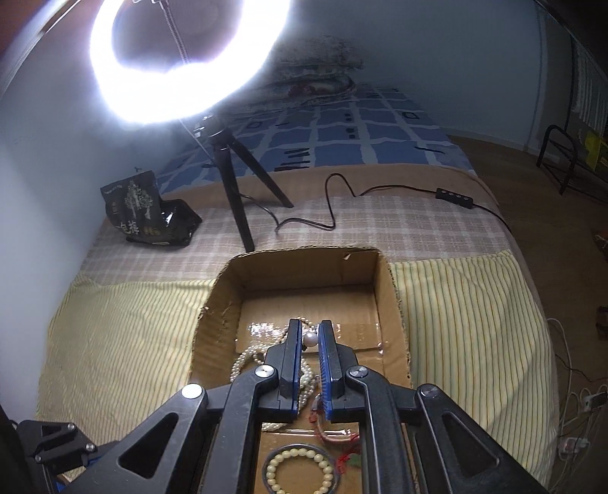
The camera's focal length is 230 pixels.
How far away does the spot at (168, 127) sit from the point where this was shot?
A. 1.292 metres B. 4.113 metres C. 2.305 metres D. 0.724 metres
D.
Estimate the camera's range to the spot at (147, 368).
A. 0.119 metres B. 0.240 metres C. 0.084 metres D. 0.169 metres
B.
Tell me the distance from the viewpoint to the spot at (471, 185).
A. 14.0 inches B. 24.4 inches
A.
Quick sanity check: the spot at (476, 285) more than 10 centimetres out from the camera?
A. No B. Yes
B.
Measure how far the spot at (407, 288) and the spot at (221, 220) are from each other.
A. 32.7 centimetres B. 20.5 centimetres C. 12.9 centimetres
A.
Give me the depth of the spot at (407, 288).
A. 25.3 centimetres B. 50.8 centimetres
A.
